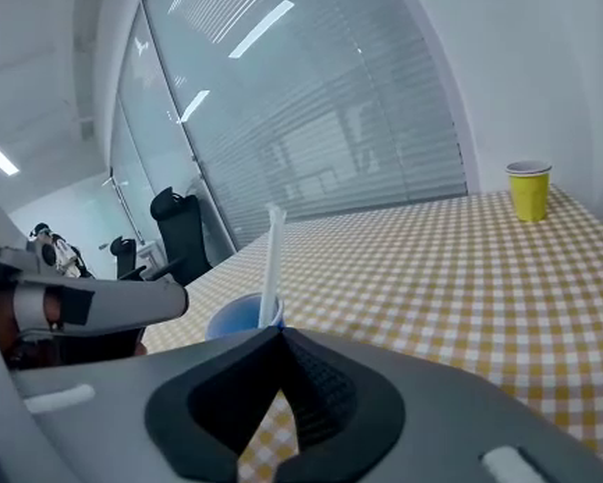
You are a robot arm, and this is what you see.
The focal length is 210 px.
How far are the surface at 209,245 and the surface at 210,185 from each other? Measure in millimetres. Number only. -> 486
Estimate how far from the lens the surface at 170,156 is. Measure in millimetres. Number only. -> 1150
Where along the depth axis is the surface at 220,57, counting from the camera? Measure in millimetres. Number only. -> 595
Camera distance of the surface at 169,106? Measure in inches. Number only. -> 36.0
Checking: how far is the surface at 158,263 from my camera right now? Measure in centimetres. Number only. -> 273.0
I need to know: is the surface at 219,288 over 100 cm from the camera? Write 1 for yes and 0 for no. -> 0
